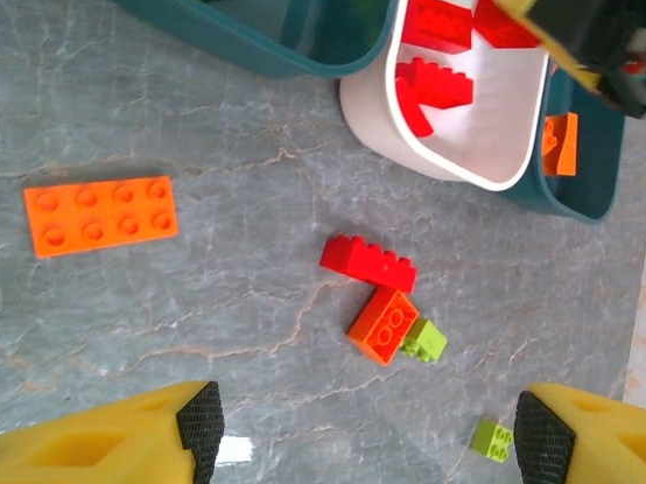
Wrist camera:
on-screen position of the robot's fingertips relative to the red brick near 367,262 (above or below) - below
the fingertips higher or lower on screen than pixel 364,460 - higher
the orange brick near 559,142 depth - 46.5 centimeters
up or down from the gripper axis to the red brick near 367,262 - down
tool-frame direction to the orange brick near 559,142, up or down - down
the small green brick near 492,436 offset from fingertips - 11.9 centimeters to the right, 29.1 centimeters down and 23.9 centimeters forward
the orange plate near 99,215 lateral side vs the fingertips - left
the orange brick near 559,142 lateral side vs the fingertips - right
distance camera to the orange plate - 21.9 centimeters
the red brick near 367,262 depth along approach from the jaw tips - 19.6 centimeters
